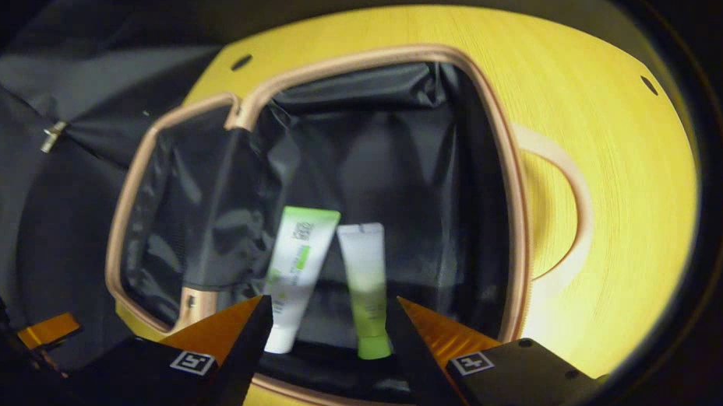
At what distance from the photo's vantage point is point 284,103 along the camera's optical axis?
0.24 m

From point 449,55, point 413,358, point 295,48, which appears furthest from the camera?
point 295,48

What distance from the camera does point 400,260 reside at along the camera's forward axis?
0.667 feet

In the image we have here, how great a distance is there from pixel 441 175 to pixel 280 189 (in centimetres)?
16.0

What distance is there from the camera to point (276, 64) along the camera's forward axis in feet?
1.12

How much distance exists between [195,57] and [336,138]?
53.8cm

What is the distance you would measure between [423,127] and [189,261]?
0.821 feet

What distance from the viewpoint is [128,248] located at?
0.24 meters

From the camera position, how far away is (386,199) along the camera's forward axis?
21.9 centimetres

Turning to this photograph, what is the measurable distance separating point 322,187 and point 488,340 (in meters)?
0.20

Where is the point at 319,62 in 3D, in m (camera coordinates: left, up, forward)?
(0.037, 0.159, 0.208)

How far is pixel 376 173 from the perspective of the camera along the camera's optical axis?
0.745 ft

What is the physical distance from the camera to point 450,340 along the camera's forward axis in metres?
0.09

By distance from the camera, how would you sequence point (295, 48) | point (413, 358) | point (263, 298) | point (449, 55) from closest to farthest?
point (413, 358) → point (263, 298) → point (449, 55) → point (295, 48)

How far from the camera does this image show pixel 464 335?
90 millimetres

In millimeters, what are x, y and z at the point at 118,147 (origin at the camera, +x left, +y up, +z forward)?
(619, 166, 392)

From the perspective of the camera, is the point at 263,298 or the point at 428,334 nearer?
the point at 428,334

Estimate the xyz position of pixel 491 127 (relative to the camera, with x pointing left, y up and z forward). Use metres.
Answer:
(-0.097, 0.061, 0.156)

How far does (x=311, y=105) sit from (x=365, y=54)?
0.09 meters

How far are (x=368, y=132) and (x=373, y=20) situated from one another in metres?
0.28

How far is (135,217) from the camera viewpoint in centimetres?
25.6

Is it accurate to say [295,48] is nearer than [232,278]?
No

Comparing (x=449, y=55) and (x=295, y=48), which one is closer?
(x=449, y=55)
